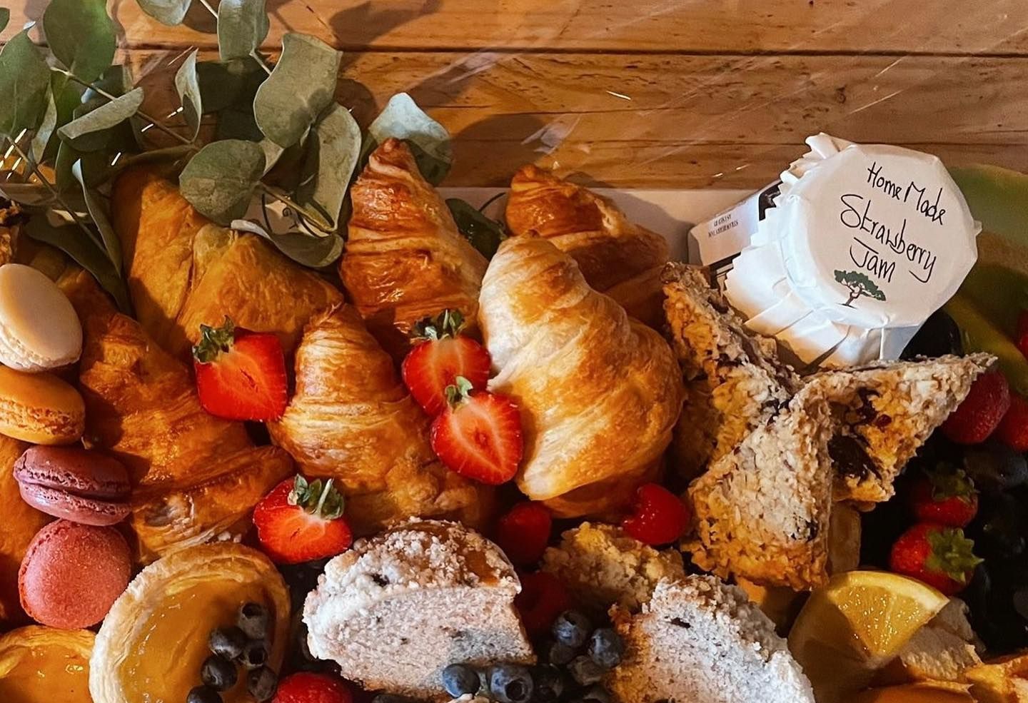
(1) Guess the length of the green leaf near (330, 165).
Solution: 49 mm
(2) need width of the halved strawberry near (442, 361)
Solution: 30 mm
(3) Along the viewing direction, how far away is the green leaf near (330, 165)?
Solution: 587 mm
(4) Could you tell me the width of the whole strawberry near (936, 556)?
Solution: 25 mm
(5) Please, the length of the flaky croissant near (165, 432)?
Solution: 114 mm
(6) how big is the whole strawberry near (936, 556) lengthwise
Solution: 36 mm
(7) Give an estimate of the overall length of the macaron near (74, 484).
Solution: 42 mm
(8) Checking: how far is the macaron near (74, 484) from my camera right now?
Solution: 517 mm
